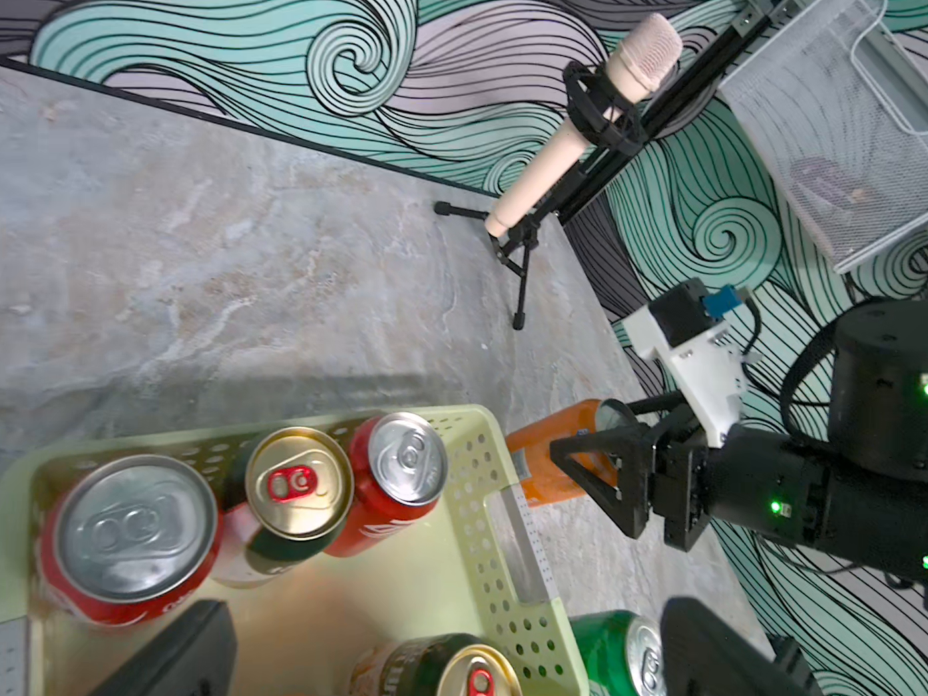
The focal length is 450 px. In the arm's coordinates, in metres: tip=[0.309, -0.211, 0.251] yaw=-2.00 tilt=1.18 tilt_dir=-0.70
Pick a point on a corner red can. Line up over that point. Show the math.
Corner red can: at (127, 547)
Where the gripper would land: (221, 681)
Offset right in the picture ≈ -0.066 m
Offset up in the picture ≈ 0.034 m
Picture right, in the arm's axes = (cos(yaw), sin(yaw)) = (cos(-2.00), sin(-2.00)) = (-0.416, -0.909)
Picture up, in the arm's axes = (-sin(yaw), cos(yaw)) = (0.909, -0.416)
Move = offset right * picture right + offset up * picture up = -0.066 * (-0.416, -0.909) + 0.034 * (0.909, -0.416) = (0.058, 0.046) m
Target = tip + move = (0.309, -0.211) + (0.058, 0.046) = (0.367, -0.165) m
Length of the move = sqrt(0.058^2 + 0.046^2) = 0.074 m
Already lined up (within 0.02 m)? 0.074 >= 0.02, so no
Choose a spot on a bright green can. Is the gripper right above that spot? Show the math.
Bright green can: at (620, 638)
Where the gripper would land: (221, 681)
Offset right in the picture ≈ 0.229 m
Offset up in the picture ≈ 0.024 m
Picture right, in the arm's axes = (cos(yaw), sin(yaw)) = (cos(-2.00), sin(-2.00)) = (-0.416, -0.909)
Picture up, in the arm's axes = (-sin(yaw), cos(yaw)) = (0.909, -0.416)
Move = offset right * picture right + offset up * picture up = 0.229 * (-0.416, -0.909) + 0.024 * (0.909, -0.416) = (-0.073, -0.218) m
Target = tip + move = (0.309, -0.211) + (-0.073, -0.218) = (0.236, -0.429) m
Length of the move = sqrt((-0.073)^2 + (-0.218)^2) = 0.230 m
Lined up (within 0.02 m)? 0.230 >= 0.02, so no
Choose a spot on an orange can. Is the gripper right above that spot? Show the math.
Orange can: at (548, 485)
Where the gripper would land: (221, 681)
Offset right in the picture ≈ 0.202 m
Offset up in the picture ≈ 0.128 m
Picture right, in the arm's axes = (cos(yaw), sin(yaw)) = (cos(-2.00), sin(-2.00)) = (-0.416, -0.909)
Picture up, in the arm's axes = (-sin(yaw), cos(yaw)) = (0.909, -0.416)
Move = offset right * picture right + offset up * picture up = 0.202 * (-0.416, -0.909) + 0.128 * (0.909, -0.416) = (0.032, -0.237) m
Target = tip + move = (0.309, -0.211) + (0.032, -0.237) = (0.341, -0.448) m
Length of the move = sqrt(0.032^2 + (-0.237)^2) = 0.239 m
Lined up (within 0.02 m)? 0.239 >= 0.02, so no
